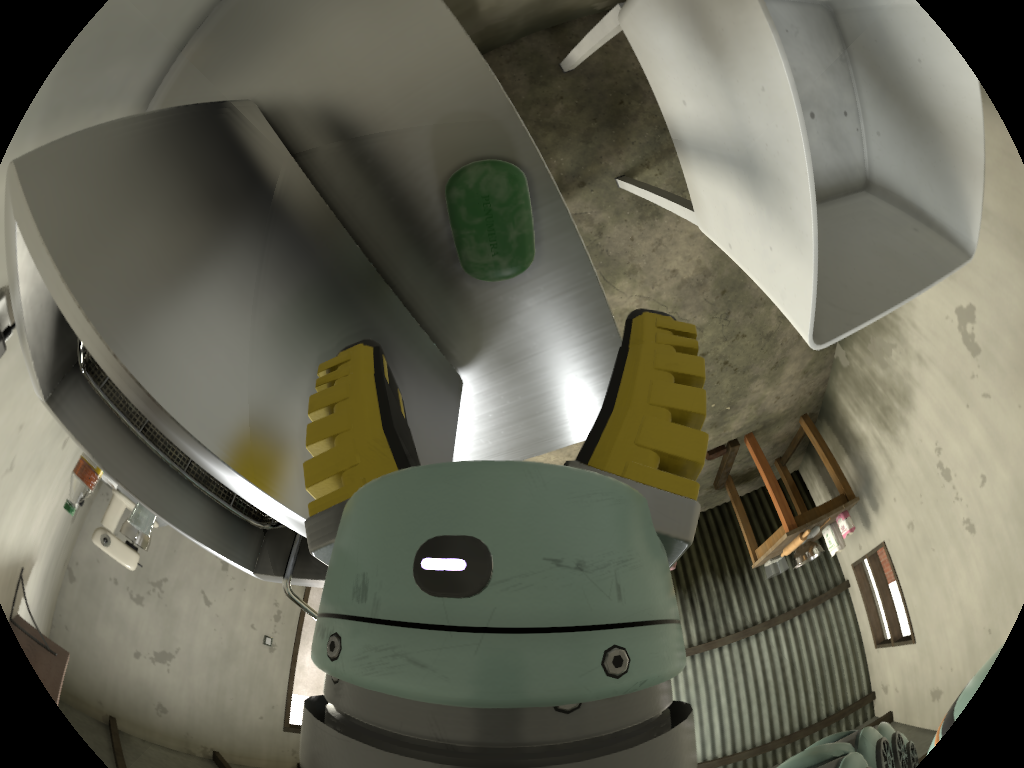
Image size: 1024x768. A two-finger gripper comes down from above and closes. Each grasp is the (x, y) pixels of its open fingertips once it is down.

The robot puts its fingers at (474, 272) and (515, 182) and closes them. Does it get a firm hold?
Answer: No

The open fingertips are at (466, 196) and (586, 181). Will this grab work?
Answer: No

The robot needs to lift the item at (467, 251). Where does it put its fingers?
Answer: [[440, 225], [546, 210]]

